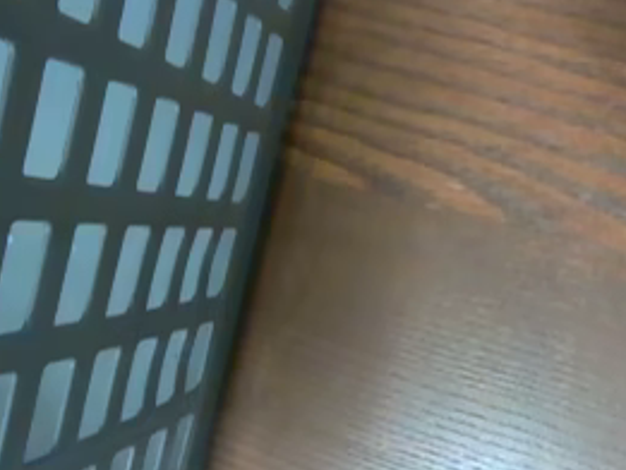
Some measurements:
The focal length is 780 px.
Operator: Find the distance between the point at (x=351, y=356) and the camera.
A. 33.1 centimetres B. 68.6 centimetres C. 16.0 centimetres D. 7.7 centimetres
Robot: A.
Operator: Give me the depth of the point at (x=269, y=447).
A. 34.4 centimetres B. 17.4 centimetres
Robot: A.
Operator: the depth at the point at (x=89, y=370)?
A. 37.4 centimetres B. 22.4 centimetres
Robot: B.
